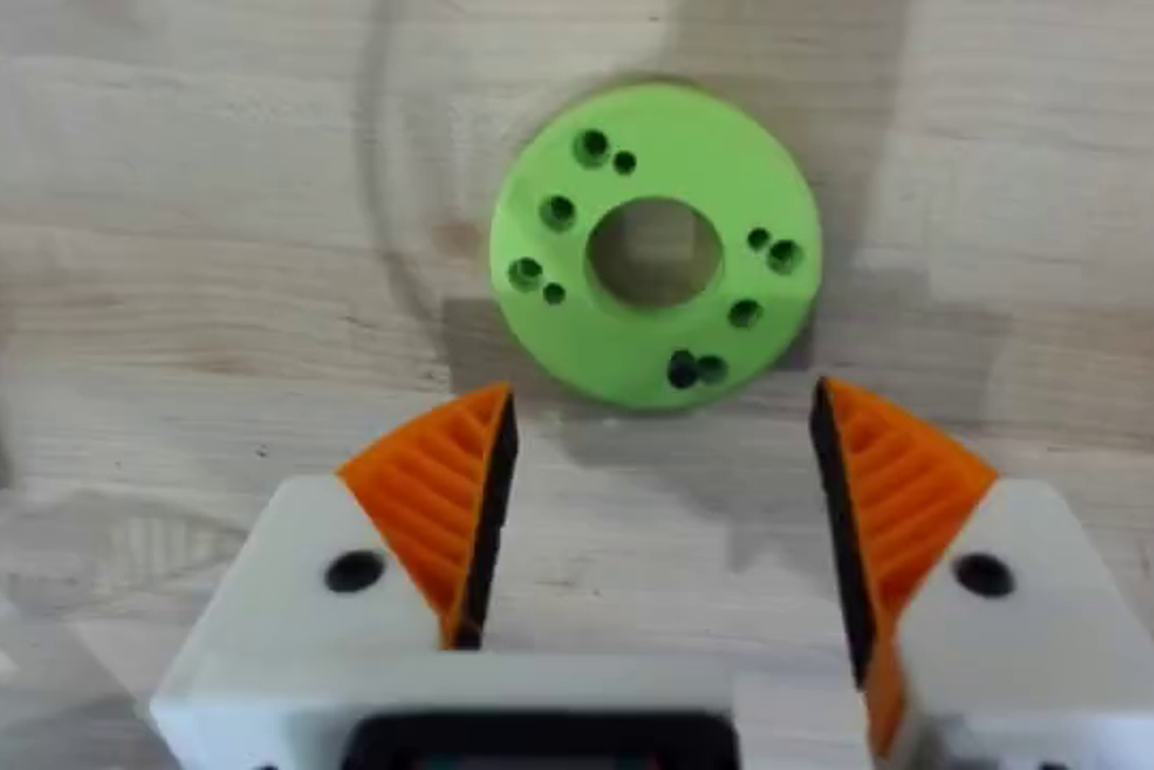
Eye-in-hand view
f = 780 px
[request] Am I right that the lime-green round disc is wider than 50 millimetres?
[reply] yes
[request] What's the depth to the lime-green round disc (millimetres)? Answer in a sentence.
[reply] The lime-green round disc sits 194 millimetres from the camera.
